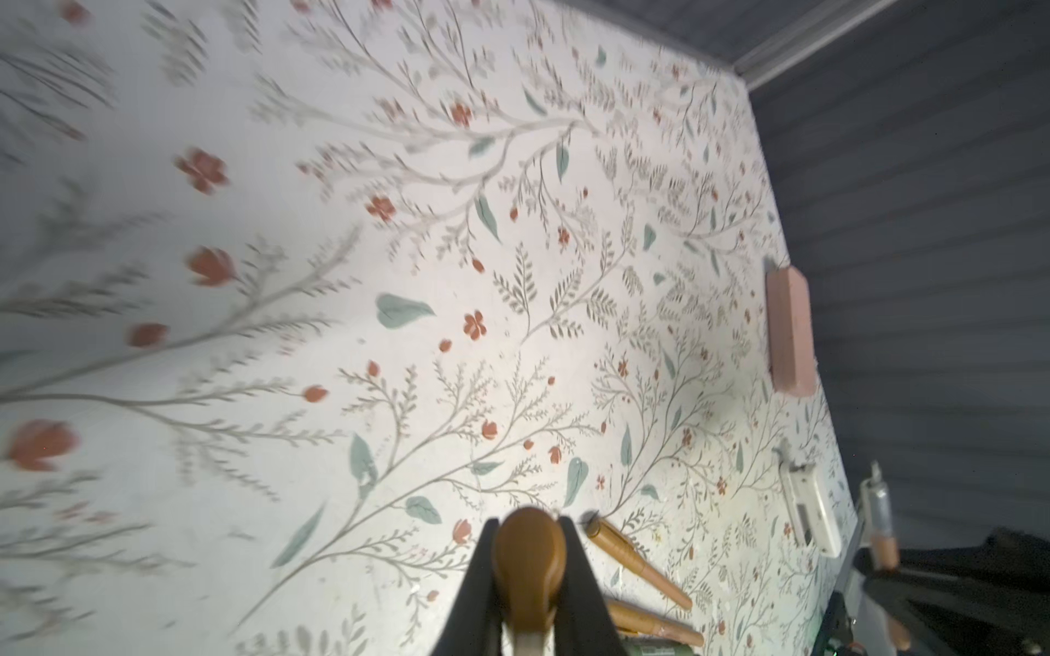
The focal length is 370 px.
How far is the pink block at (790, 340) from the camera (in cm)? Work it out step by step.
True size ~ 16.1 cm
Opposite edges: (784, 269), (796, 396)
Size in the image = sqrt((796 - 784)**2 + (396 - 269)**2) = 128 px
Distance from the camera = focal length * true size / size in the image = 370 * 16.1 / 128 = 46.5 cm
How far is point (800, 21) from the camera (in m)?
0.543
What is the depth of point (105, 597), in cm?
12.4
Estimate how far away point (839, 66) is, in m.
0.547
